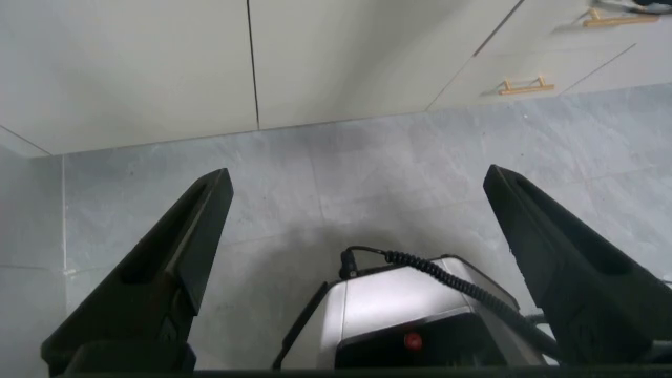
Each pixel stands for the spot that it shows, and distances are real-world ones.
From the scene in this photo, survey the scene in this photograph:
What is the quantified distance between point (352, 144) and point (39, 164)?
682mm

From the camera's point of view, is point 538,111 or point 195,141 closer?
point 195,141

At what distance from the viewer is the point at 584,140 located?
105.9 cm

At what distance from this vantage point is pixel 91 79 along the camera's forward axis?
1.525 feet

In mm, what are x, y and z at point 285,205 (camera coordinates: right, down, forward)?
(-121, 29, 837)

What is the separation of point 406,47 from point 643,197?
3.225ft

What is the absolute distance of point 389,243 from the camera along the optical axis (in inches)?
33.60

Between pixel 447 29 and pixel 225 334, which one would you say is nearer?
pixel 447 29

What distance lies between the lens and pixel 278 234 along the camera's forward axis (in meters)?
0.812

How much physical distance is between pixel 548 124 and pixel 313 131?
737 mm

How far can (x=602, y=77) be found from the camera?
2.877ft

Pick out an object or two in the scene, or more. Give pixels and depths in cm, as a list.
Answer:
- grey floor [347, 180]: 88.5 cm

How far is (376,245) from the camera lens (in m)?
0.849

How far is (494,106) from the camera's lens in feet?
3.377

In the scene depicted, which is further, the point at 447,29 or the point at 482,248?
the point at 482,248

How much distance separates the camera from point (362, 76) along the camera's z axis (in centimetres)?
62.3

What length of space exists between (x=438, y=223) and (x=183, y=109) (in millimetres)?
652

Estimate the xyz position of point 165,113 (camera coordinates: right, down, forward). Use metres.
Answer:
(-0.297, -0.140, 0.597)
